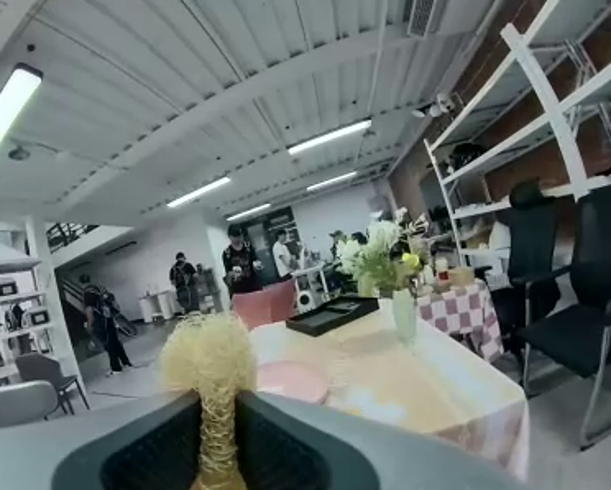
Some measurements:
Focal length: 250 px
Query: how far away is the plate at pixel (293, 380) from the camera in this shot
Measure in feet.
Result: 1.7 ft
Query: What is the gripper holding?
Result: A pale yellow, bristly or wiry object with a bushy top
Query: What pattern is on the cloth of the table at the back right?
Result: A checkered pattern
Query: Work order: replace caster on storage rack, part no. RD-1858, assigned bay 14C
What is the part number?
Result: RD-1858
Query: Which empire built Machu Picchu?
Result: Machu Picchu was built by the Inca Empire.
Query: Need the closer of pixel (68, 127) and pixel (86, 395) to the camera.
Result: pixel (68, 127)
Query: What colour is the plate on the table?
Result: The plate is pink.
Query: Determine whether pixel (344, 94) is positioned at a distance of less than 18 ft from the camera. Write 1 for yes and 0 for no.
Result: 1
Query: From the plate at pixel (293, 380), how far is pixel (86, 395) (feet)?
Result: 10.7 ft
